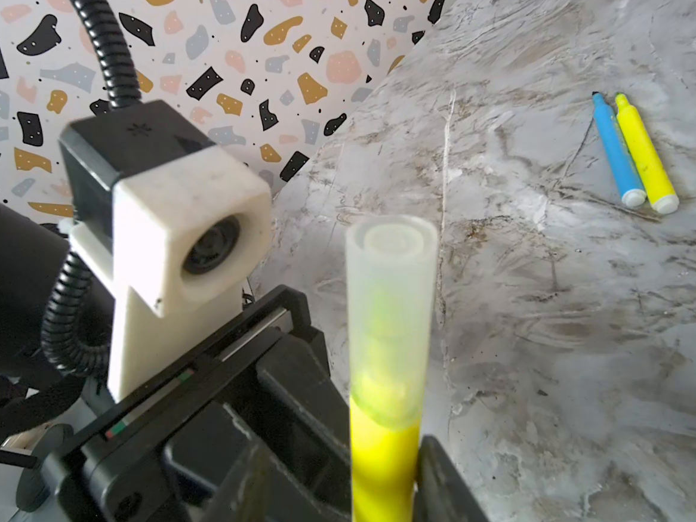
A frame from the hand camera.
If the yellow pen at <662, 196> is dragged toward the translucent pen cap at <376, 303>, which side of the yellow pen at <662, 196> trails, right or left? right
Were the two exactly the same model, which would appear bigger in this gripper's view, the translucent pen cap at <376, 303> or the yellow pen at <662, 196>? the translucent pen cap
If the translucent pen cap at <376, 303> should be pushed away from the yellow pen at <662, 196>, do the fingers go on its right or left side in the camera image? right
If a tag for the gripper must sit beside it facing the blue pen at <619, 156>, should it go on the gripper's right or left side? right
Would the camera flash's light be stronger by the time it reached the translucent pen cap at <376, 303> than at the blue pen at <619, 156>? yes
